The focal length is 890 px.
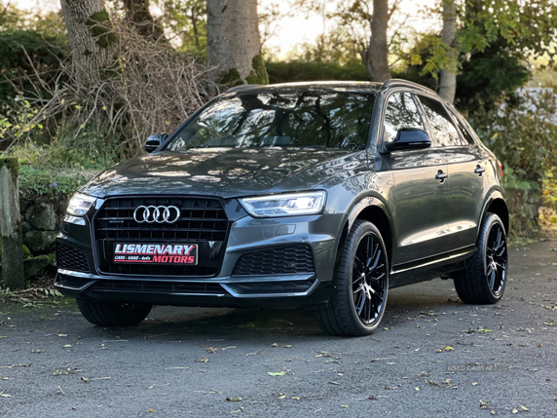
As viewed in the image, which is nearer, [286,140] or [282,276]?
[282,276]

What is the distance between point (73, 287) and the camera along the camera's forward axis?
587 centimetres

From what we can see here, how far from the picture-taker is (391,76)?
16.3m

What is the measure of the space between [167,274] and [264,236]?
0.69 meters

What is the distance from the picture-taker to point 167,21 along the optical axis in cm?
1637

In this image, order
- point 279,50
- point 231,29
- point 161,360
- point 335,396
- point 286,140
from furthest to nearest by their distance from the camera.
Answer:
point 279,50 > point 231,29 > point 286,140 > point 161,360 > point 335,396

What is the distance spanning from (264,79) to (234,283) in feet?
23.8

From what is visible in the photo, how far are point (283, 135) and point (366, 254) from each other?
118 centimetres

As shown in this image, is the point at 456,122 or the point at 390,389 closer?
the point at 390,389

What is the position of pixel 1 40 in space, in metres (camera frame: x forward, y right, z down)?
(13.82, -4.32, -2.63)

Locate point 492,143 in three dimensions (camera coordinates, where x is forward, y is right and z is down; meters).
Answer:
(15.66, 3.77, -1.15)

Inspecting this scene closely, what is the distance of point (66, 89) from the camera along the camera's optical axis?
10965 millimetres

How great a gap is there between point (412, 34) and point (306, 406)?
13264 mm

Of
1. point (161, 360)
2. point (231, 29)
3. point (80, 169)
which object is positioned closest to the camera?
point (161, 360)

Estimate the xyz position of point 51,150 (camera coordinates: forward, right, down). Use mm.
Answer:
(10356, -2656, -682)

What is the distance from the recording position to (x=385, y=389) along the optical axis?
15.1 ft

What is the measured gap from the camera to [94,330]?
21.1 feet

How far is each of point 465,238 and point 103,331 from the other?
10.5 ft

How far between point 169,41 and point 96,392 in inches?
331

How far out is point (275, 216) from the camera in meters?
5.39

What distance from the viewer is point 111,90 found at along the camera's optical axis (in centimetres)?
1097

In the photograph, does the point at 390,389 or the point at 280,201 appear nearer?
the point at 390,389

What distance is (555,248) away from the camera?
531 inches
